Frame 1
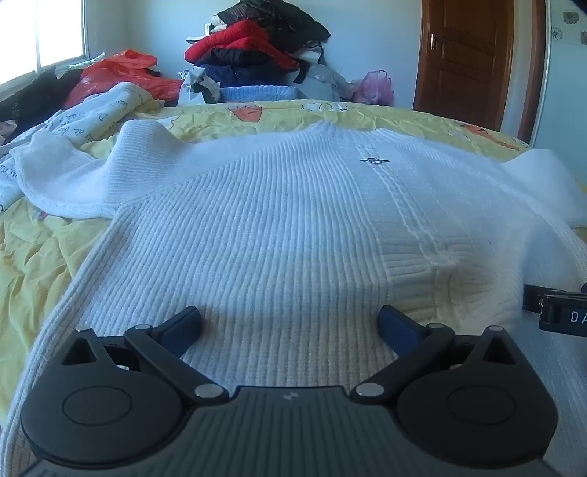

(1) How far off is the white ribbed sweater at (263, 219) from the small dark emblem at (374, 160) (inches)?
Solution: 6.8
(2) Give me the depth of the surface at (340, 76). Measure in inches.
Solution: 63.5
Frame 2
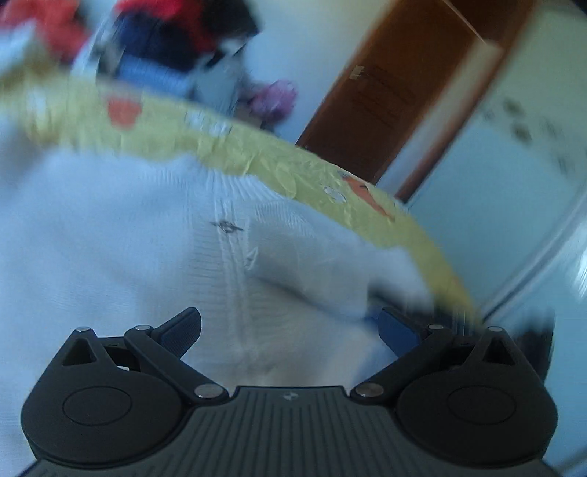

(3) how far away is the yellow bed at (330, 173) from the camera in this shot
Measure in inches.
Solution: 25.6
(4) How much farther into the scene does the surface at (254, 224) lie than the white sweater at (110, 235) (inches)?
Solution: 4.7
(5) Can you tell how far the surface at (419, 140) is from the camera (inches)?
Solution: 85.7
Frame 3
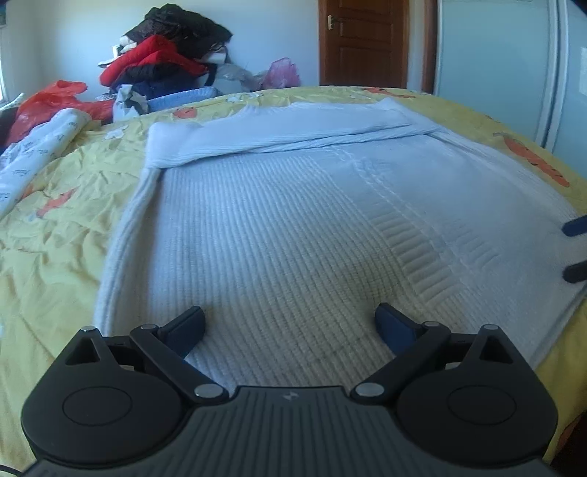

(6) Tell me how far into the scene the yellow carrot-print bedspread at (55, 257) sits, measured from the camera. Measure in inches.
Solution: 7.4
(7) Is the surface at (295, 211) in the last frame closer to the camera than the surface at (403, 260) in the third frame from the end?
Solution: No
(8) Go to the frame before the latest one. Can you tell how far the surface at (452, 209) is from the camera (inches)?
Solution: 43.9
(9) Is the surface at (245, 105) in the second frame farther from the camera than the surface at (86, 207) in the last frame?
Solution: Yes
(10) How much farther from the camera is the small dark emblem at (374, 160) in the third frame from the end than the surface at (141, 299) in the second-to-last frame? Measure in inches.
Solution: 4.7
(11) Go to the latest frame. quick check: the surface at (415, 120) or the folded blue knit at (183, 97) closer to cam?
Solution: surface at (415, 120)
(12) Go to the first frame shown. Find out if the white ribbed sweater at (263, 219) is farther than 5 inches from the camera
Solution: Yes
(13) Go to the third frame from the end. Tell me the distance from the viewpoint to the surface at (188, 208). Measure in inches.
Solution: 8.1
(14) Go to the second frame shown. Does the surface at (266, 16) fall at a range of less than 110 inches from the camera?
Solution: Yes
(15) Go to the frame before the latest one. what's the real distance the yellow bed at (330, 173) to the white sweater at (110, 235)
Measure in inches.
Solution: 21.3
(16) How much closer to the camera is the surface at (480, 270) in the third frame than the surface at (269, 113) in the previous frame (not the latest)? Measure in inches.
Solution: 63.3
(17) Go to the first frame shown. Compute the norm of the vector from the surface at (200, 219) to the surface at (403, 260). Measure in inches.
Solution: 5.7
